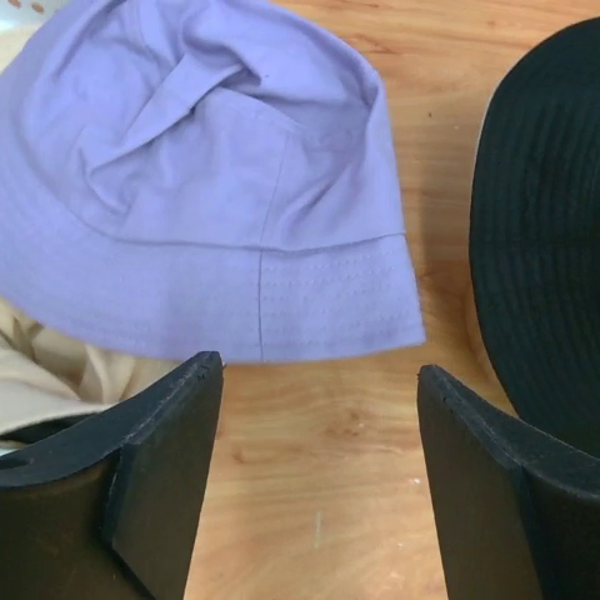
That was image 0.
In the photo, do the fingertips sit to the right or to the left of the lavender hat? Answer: right
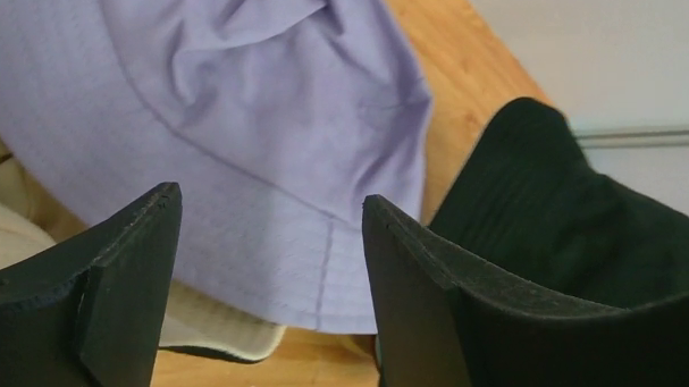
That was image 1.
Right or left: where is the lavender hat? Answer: left
